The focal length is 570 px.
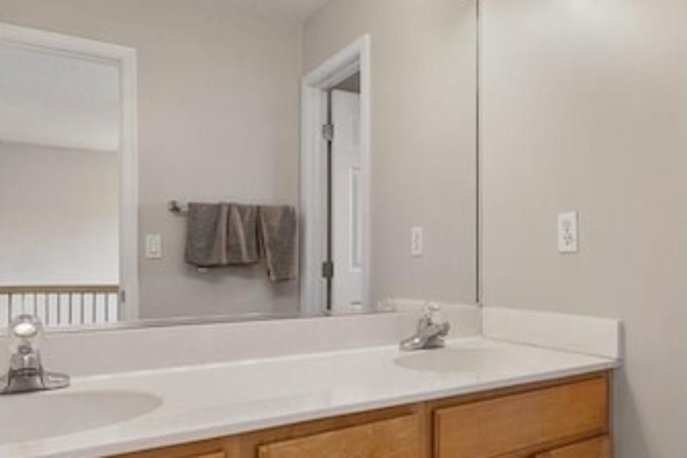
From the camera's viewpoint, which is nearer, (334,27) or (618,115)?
(618,115)

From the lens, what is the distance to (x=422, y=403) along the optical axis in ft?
3.74

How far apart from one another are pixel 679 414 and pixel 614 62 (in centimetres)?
90

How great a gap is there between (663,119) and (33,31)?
4.84 feet

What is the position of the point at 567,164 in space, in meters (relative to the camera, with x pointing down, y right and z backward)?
(-0.18, 0.64, -1.58)

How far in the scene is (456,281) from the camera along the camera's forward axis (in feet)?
6.13

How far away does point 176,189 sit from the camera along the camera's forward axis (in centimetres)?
153

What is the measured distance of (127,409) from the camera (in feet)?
3.87

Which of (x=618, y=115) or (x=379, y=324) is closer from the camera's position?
(x=618, y=115)

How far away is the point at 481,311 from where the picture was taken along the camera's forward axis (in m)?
1.85

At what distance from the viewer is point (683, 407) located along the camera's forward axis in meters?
1.25

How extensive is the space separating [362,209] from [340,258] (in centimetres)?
18

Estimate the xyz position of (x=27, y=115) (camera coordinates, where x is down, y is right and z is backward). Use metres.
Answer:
(-0.25, -0.70, -1.40)

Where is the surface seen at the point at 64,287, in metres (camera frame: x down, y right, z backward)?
(0.14, -0.62, -1.38)

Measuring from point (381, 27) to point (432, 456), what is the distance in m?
1.29

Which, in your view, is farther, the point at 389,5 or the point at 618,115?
the point at 389,5

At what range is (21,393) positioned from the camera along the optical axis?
118 centimetres

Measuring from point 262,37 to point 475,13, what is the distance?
77cm

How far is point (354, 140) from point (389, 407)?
3.08ft

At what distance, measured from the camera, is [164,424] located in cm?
91

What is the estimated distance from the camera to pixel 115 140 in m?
1.48
